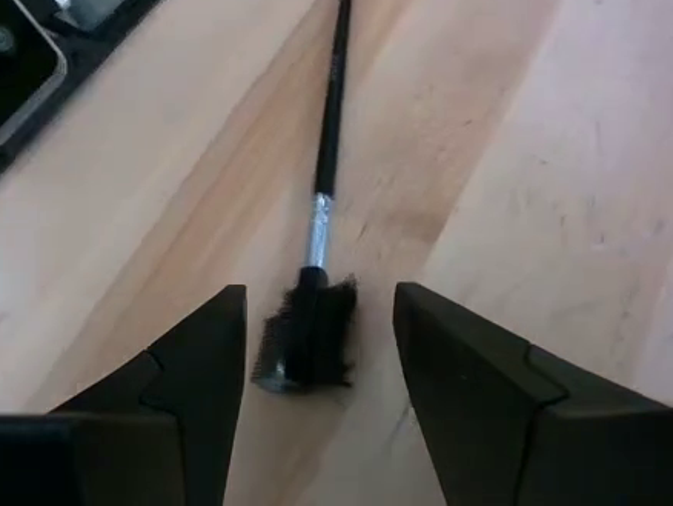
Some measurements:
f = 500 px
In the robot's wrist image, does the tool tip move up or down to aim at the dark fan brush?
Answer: down
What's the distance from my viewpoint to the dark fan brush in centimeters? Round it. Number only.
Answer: 11
